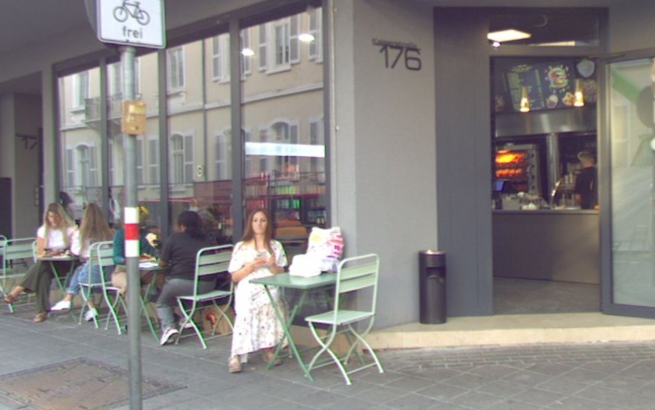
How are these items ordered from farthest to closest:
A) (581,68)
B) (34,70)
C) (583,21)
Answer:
(34,70) → (581,68) → (583,21)

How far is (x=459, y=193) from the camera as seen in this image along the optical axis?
671 cm

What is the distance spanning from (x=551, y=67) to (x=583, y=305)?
15.9ft

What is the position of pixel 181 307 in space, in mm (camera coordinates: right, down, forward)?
(-1385, 967, 7610)

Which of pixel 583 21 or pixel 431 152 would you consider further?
pixel 583 21

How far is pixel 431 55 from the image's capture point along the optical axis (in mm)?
6659

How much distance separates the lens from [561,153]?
11.8 metres

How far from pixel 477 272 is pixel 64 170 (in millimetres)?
6365

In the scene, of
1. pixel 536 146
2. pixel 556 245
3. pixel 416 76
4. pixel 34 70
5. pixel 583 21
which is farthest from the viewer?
pixel 536 146

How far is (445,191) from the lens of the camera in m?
6.69

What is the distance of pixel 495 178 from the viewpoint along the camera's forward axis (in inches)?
267

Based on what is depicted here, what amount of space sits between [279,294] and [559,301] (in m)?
2.99

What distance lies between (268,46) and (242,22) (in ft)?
65.7

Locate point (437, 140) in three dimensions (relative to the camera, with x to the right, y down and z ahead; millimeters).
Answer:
(1005, -574, 6726)

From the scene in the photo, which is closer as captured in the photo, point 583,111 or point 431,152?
point 431,152

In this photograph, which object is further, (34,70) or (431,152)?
(34,70)

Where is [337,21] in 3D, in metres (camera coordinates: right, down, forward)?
(0.10, -1.49, 6.28)

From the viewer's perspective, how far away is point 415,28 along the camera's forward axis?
652 centimetres

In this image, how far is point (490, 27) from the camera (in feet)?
22.0

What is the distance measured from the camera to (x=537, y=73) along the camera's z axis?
428 inches

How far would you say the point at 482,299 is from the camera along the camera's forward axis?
674 centimetres

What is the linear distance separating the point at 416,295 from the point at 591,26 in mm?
3552

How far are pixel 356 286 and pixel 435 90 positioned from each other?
7.00ft
